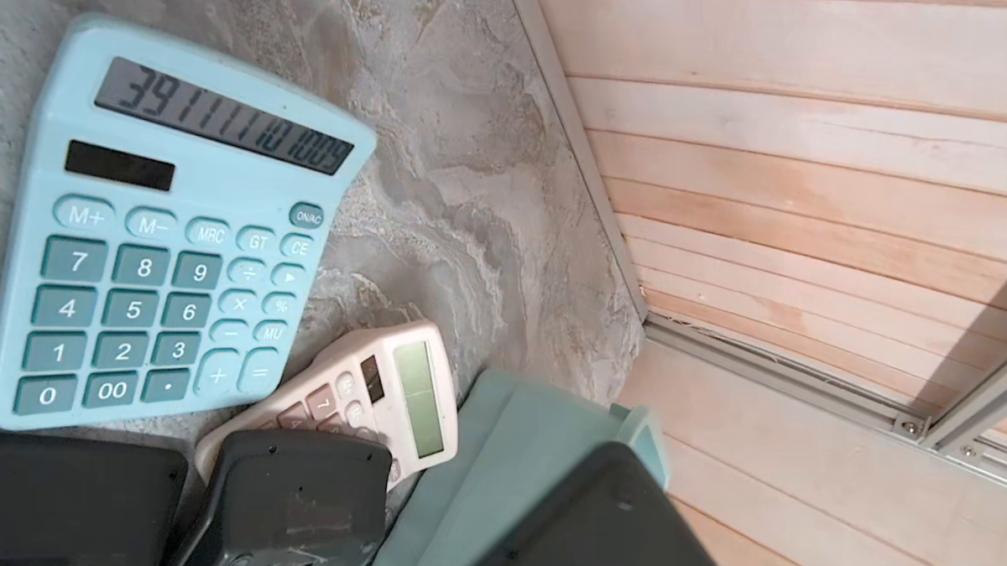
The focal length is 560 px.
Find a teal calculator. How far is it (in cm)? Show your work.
Position in the image: (188, 163)
Opposite edges: (84, 423), (232, 59)
Size in the image = √((232 − 84)² + (423 − 59)²) = 393 px
True size ≈ 14.2 cm
Depth = focal length × true size ÷ size in the image = 560 × 14.2 ÷ 393 = 20.2 cm
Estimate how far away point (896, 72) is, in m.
0.323
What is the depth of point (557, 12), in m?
0.406
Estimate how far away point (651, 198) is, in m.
0.569
